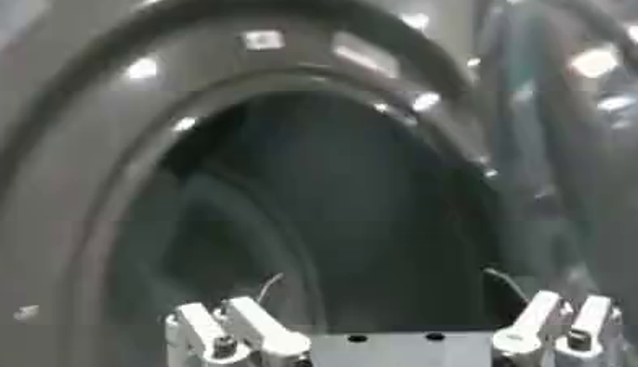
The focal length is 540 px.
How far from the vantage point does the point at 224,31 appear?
0.454m

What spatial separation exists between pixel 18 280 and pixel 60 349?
50mm

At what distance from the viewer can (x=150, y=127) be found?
0.404m

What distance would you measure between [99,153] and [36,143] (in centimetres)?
3.9

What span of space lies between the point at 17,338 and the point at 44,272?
41mm

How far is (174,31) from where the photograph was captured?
43.0 cm

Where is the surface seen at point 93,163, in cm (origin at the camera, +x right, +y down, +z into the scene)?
(-15.4, -1.4, 38.0)

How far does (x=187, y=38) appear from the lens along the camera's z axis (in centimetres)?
43.6

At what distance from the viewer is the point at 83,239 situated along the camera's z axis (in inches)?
14.46

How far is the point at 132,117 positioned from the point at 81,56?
0.054 m

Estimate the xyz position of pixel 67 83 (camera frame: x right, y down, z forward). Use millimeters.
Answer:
(-173, -69, 381)

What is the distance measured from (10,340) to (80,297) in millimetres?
43

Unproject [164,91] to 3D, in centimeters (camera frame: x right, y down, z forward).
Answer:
(-11.7, -7.1, 41.7)

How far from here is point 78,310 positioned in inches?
14.09

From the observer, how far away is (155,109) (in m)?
0.410

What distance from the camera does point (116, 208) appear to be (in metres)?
0.382

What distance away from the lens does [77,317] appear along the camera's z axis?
35.6 cm
